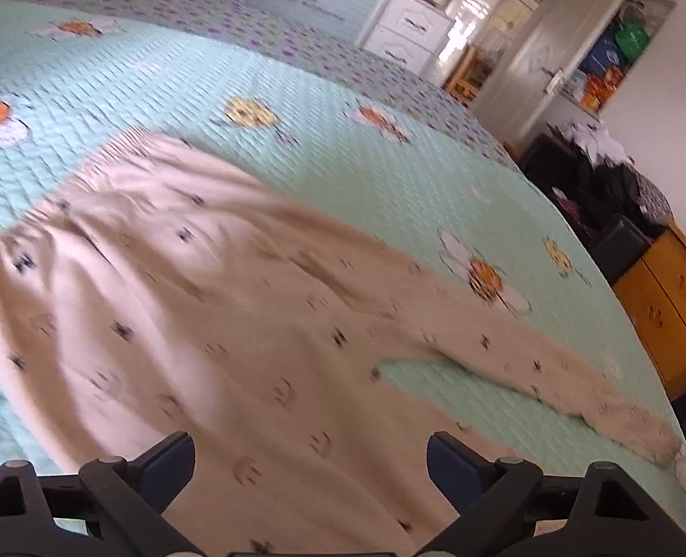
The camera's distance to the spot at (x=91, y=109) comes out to 38.3 centimetres.
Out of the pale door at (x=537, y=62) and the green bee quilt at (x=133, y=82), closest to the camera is the green bee quilt.
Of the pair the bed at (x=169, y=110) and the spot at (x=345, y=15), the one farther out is the spot at (x=345, y=15).
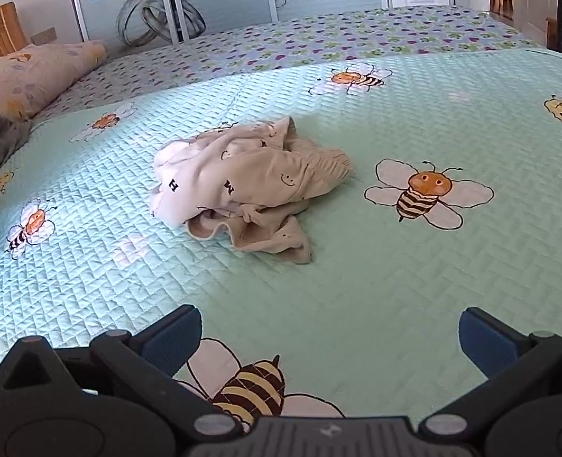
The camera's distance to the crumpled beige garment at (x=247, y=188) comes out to 37.2 centimetres.
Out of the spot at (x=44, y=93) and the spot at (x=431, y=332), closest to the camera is the spot at (x=431, y=332).
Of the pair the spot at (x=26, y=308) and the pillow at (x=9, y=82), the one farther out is the pillow at (x=9, y=82).
